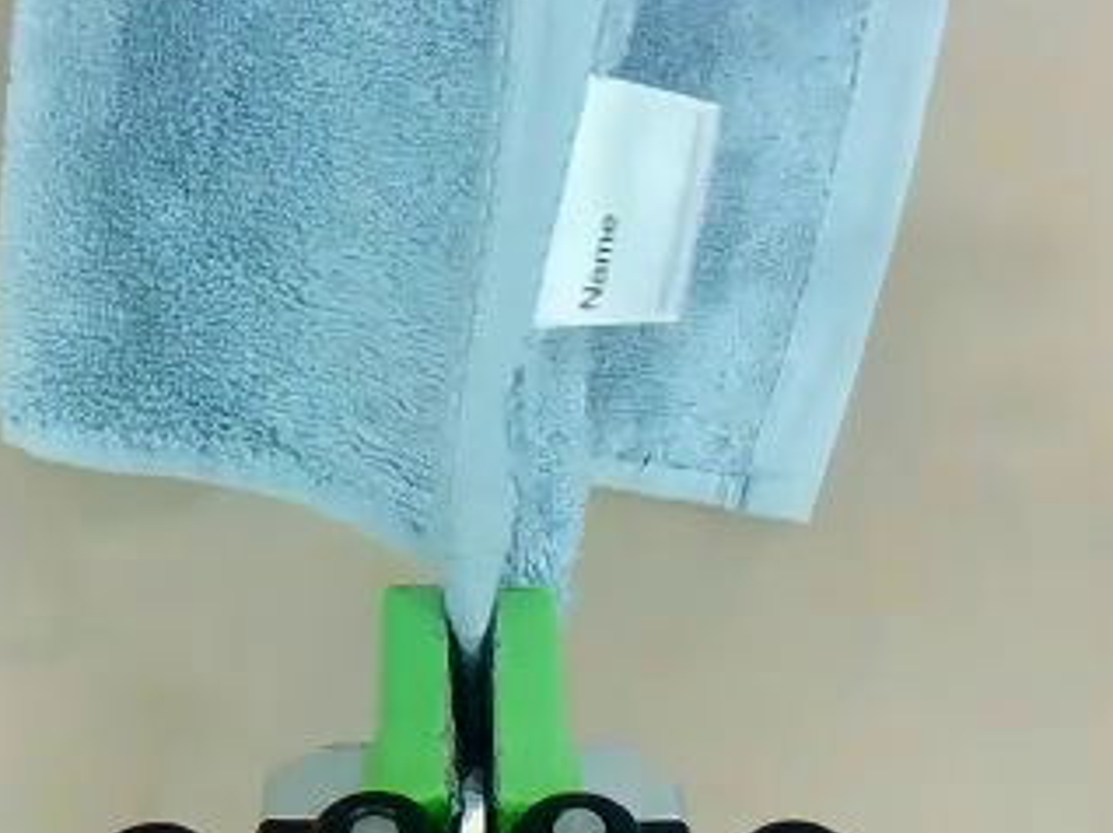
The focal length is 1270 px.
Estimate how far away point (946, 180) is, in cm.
25.2
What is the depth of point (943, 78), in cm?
24.5
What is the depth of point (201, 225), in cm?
21.7
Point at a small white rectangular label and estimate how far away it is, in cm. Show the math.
Pixel: (624, 197)
Edge pixels: (605, 326), (657, 90)
Size in pixels = √((657 − 605)² + (326 − 90)²) = 242 px
Physical size ≈ 4.6 cm
Depth = focal length × physical size ÷ size in pixels = 1270 × 4.6 ÷ 242 = 24.1 cm
